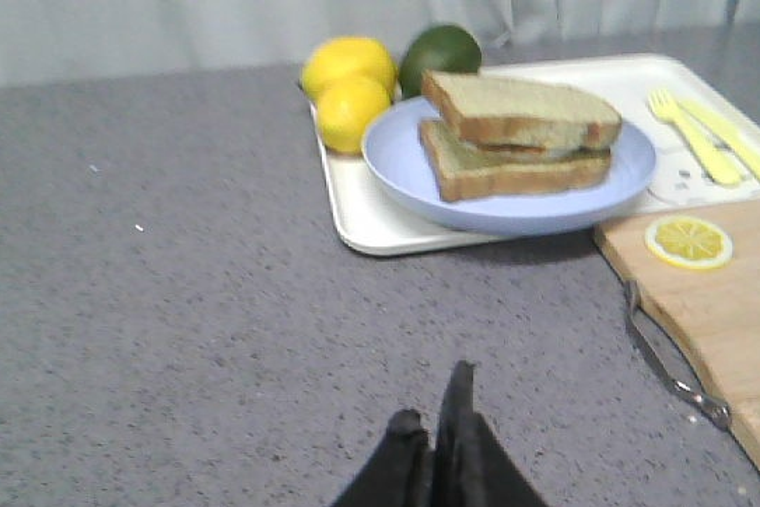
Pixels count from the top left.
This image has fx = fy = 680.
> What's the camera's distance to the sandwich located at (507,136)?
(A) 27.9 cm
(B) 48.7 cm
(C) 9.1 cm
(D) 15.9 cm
B
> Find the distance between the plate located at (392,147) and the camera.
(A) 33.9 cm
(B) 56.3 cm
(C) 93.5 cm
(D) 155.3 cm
B
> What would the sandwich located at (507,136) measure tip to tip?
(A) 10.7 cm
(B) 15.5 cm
B
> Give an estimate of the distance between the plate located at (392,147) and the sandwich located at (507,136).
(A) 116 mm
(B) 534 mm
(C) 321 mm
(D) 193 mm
A
